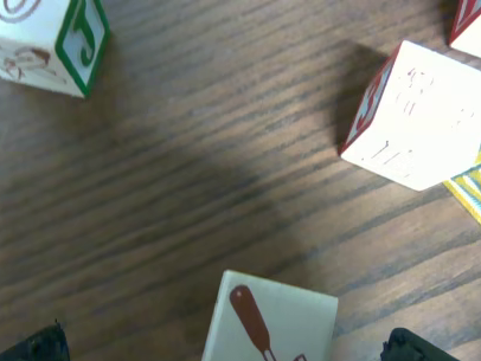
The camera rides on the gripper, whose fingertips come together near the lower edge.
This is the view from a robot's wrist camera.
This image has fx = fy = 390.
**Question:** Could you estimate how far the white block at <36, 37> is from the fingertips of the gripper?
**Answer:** 0.100 m

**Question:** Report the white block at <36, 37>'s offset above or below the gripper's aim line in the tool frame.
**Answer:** up 0.070 m

